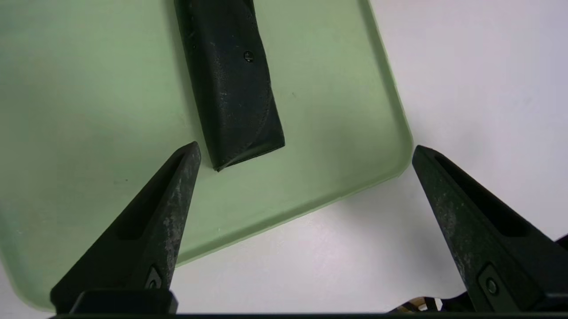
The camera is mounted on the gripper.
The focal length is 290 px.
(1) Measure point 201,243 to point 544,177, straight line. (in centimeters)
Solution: roughly 44.2 cm
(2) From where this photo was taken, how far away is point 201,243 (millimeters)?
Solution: 264 mm from the camera.
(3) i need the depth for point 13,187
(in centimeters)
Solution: That's 22.9 cm.
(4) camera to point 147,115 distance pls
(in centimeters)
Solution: About 25.6 cm.
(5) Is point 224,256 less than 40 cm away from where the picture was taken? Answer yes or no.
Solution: yes
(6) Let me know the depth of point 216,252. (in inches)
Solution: Roughly 10.6 in from the viewpoint.
